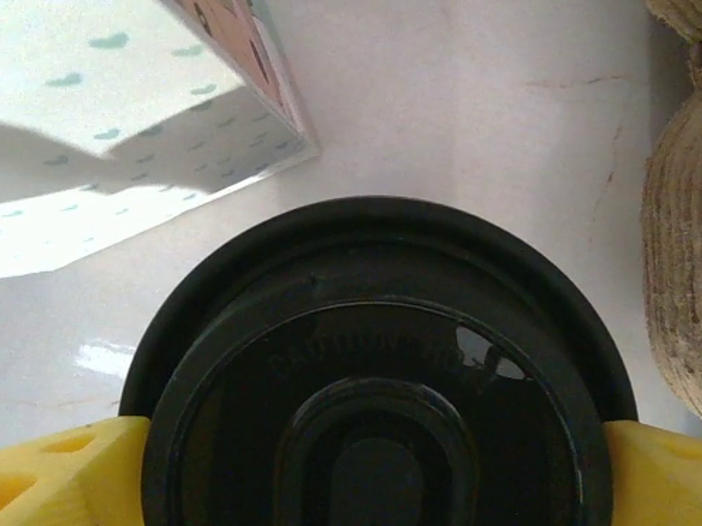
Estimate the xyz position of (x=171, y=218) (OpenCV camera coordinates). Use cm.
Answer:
(-6.4, -1.6, 20.0)

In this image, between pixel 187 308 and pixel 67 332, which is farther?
pixel 67 332

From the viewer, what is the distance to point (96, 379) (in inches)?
8.32

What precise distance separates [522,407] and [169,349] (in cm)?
6.1

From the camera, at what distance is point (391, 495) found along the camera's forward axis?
8.0cm

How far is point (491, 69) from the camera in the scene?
7.47 inches

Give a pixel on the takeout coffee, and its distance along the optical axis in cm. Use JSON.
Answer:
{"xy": [374, 334], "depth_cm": 8.2}

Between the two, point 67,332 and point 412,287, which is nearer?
point 412,287

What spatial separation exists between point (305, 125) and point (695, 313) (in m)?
0.131

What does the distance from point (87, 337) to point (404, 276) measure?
0.169m

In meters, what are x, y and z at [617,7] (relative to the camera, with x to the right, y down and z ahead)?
(0.092, -0.088, 0.185)

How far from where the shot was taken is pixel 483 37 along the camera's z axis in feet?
0.619

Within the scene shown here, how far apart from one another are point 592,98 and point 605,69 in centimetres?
1.1

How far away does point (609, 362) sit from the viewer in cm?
9.4

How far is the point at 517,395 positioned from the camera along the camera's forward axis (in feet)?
0.268

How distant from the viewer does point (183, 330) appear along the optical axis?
3.94 inches

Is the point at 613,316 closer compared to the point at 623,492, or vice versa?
the point at 623,492

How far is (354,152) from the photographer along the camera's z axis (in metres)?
0.196
